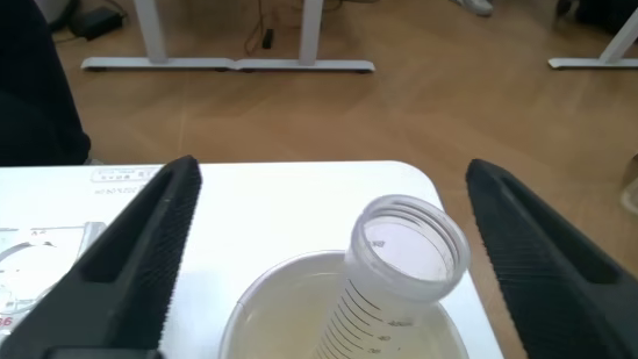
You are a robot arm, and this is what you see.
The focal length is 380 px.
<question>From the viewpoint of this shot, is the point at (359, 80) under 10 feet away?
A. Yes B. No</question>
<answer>A</answer>
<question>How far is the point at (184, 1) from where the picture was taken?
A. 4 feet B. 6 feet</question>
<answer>B</answer>
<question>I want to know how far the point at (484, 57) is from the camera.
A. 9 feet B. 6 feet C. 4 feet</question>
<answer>B</answer>
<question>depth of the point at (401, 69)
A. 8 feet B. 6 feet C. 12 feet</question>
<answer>B</answer>
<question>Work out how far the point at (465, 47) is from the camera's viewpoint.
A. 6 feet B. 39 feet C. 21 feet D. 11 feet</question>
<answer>A</answer>
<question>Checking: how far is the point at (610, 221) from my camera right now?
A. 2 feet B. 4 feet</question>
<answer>B</answer>
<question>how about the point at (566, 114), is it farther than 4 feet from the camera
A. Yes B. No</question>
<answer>A</answer>
